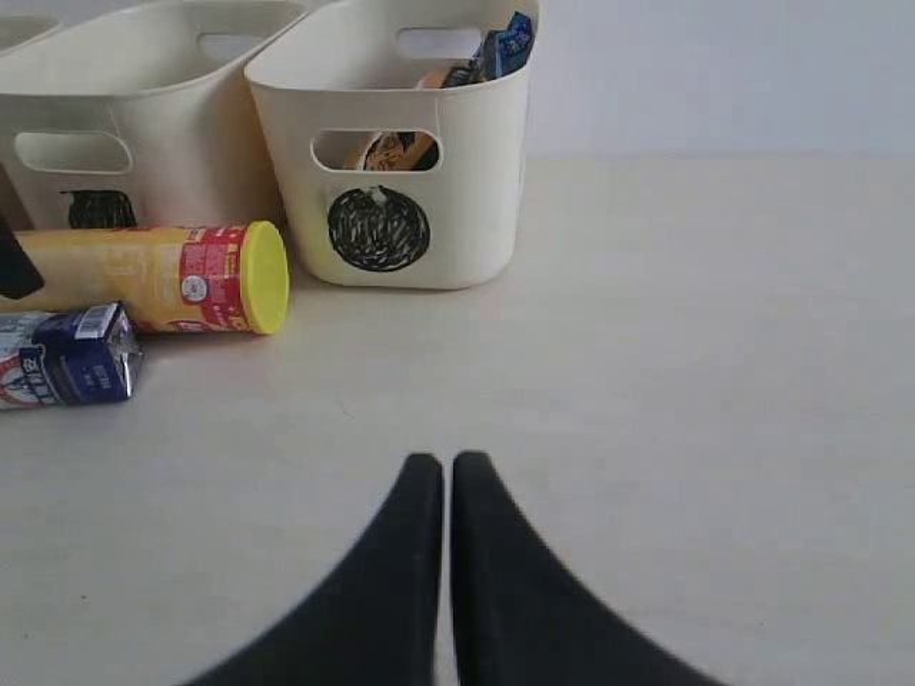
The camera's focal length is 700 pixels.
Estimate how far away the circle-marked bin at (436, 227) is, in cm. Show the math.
Real span ~ 16.2 cm
Opposite edges: (268, 144), (523, 144)
Apparent span = 523 - 268 = 255 px
Depth = focal length * real span / apparent span = 700 * 16.2 / 255 = 44.5 cm
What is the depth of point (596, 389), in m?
0.397
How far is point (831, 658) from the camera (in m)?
0.268
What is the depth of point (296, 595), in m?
0.302
